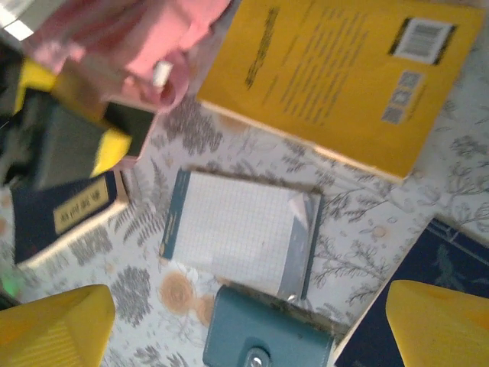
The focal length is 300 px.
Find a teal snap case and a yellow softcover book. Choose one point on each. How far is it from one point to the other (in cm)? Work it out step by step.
Teal snap case: at (268, 344), depth ≈ 24.3 cm
Yellow softcover book: at (336, 76), depth ≈ 25.4 cm
Gap in the image plane ≈ 23.1 cm
Depth gap = 25.4 - 24.3 = 1.1 cm
Total distance = √(gap in the image plane² + depth gap²) = √(23.1² + 1.1²) = 23.1 cm
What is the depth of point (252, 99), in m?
0.280
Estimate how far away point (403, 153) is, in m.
0.225
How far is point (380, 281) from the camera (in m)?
0.235
